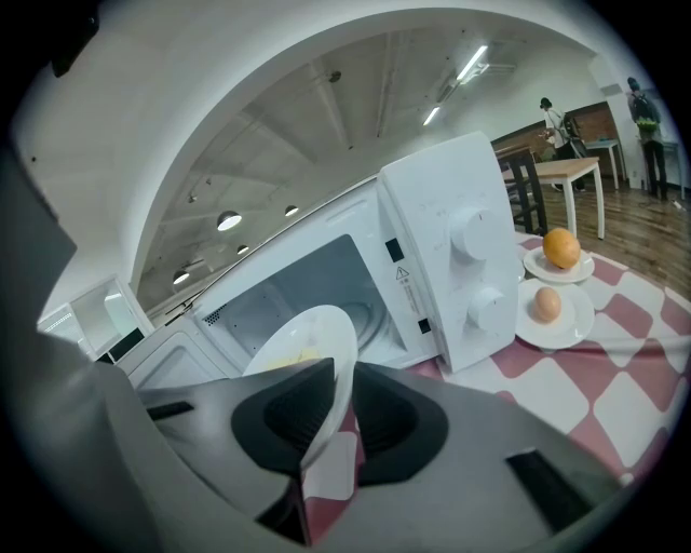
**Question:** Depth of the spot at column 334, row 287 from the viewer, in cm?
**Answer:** 47.3 cm.

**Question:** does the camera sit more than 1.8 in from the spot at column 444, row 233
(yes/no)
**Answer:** Yes.

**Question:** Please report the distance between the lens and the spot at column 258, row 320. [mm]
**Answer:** 371 mm.

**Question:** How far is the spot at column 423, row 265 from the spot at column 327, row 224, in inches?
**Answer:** 3.6 in.

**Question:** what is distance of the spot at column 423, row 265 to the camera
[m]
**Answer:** 0.121 m.

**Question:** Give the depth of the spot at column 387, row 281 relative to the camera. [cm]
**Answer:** 16.4 cm.

